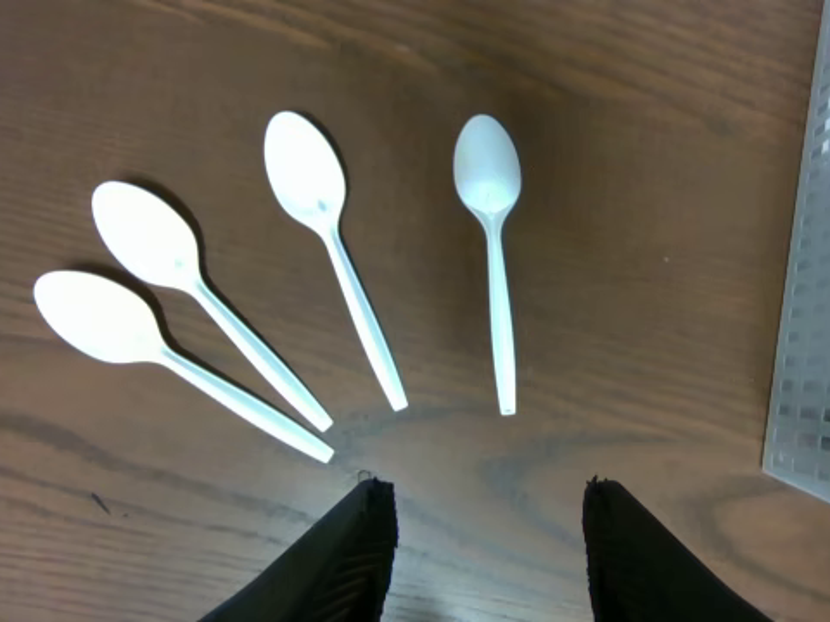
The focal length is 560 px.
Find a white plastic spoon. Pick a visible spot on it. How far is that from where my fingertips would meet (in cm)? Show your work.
Where the fingertips would meet: pixel (478, 510), depth ≈ 9.5 cm
White plastic spoon: pixel (146, 234), depth ≈ 29.3 cm
Forward = object depth - fingertip depth = 29.3 - 9.5 = 19.8 cm
Right of the fingertips ≈ -17.6 cm
Down from the fingertips ≈ -7.5 cm
Straight-line distance = sqrt(forward^2 + right^2 + down^2) = sqrt(19.8^2 + (-17.6)^2 + (-7.5)^2) = 27.5 cm
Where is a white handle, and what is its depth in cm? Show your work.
Pixel: (258, 413)
Edge pixels: (163, 356), (330, 457)
Size in the image = sqrt((330 - 163)^2 + (457 - 356)^2) = 195 px
Real size ≈ 10.1 cm
Depth = focal length * real size / size in the image = 560 * 10.1 / 195 = 29.0 cm
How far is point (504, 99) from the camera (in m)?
0.324
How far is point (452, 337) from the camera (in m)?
0.307
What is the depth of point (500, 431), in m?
0.304
